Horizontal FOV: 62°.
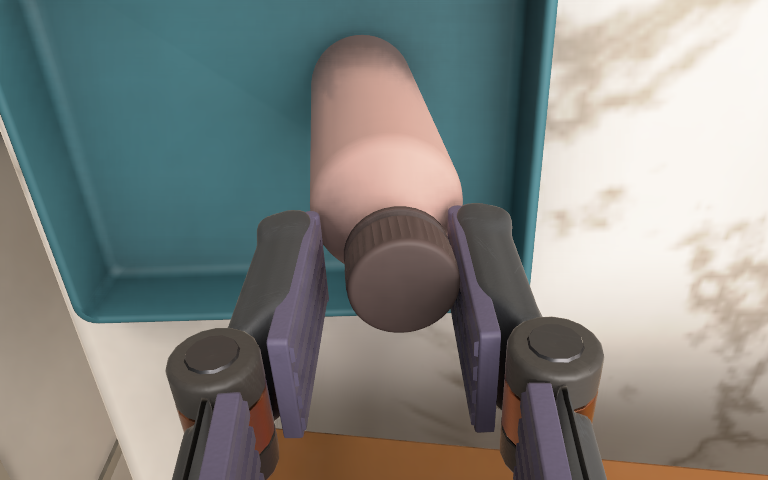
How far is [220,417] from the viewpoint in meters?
0.092

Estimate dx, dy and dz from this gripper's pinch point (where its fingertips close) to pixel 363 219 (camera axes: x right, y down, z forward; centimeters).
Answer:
(-0.4, -1.5, -0.9)

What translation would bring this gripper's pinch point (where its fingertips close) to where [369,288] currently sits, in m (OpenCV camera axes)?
(-0.003, -0.002, -0.016)

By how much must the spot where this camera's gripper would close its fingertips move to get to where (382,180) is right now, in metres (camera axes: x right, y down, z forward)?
(-0.001, -0.023, -0.001)

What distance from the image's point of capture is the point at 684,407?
32.9cm

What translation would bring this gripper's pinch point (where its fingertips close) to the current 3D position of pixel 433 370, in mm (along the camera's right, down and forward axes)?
(24, 54, 180)

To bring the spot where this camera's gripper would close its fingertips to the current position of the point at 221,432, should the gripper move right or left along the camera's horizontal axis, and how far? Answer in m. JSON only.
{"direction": "left", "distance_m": 0.023}

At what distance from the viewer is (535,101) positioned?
20.9 centimetres

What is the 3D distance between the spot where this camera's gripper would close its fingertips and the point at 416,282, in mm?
17

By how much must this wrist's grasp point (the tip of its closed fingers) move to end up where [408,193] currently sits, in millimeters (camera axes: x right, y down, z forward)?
(5, -21, -2)

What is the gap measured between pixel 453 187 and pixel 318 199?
1.20 inches

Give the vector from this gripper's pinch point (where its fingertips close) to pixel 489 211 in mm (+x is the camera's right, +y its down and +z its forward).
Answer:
(22, -17, 0)

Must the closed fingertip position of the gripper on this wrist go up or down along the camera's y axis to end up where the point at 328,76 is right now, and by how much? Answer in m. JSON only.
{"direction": "up", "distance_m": 0.060}

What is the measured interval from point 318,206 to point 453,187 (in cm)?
3.1

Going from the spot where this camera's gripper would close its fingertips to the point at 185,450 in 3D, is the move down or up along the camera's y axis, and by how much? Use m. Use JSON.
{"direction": "down", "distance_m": 0.021}

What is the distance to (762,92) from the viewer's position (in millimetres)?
241

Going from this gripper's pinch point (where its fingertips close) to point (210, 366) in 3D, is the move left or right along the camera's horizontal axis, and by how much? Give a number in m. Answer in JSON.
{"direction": "left", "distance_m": 0.027}

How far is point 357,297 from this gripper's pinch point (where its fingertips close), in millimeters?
16

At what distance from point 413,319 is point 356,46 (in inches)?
4.51

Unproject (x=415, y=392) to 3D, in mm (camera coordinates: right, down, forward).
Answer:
(16, 77, 324)
